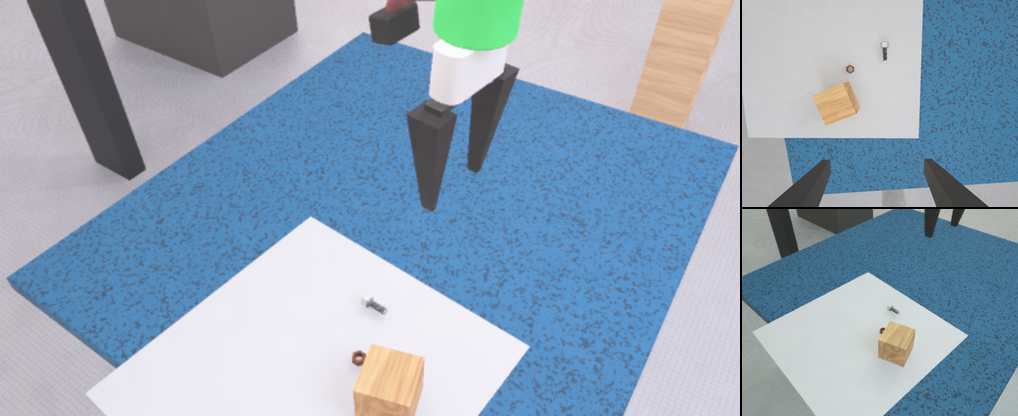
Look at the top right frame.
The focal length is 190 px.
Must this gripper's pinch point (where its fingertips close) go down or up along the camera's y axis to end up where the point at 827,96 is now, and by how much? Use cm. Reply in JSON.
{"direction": "up", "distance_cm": 5.8}

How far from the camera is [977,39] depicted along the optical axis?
37.4 cm

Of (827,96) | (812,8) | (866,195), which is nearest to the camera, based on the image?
(827,96)

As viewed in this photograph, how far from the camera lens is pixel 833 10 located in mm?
370

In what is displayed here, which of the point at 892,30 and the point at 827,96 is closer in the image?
the point at 827,96

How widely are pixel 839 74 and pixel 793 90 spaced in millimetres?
107

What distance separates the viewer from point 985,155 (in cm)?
41.6

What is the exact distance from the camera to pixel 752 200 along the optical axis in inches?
47.79

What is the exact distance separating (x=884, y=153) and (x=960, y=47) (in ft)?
0.909

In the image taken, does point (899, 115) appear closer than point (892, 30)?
No

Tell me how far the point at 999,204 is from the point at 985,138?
1085mm

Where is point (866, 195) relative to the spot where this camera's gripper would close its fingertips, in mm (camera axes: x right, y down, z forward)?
(-85, 542, 1052)

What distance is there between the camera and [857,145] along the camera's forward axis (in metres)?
0.419

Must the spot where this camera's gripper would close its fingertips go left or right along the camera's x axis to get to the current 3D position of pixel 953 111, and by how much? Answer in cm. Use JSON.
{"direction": "right", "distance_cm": 16.1}

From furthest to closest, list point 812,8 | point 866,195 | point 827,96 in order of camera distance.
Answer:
point 866,195 > point 812,8 > point 827,96

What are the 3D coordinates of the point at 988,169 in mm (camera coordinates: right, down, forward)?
(246, 149, 421)

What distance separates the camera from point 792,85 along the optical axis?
0.398 meters

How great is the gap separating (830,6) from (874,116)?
24.0 centimetres

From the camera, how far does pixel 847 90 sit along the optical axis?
0.348 metres

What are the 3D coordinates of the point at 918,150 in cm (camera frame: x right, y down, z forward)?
(8.7, 10.6, 41.8)

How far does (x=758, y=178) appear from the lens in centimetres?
118.4

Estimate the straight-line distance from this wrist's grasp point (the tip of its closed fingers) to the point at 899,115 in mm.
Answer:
272

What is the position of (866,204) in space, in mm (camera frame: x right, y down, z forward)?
(-90, 651, 1198)

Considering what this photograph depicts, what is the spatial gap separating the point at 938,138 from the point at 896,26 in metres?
0.253

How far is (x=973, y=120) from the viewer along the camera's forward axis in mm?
403

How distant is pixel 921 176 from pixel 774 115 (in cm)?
35.6
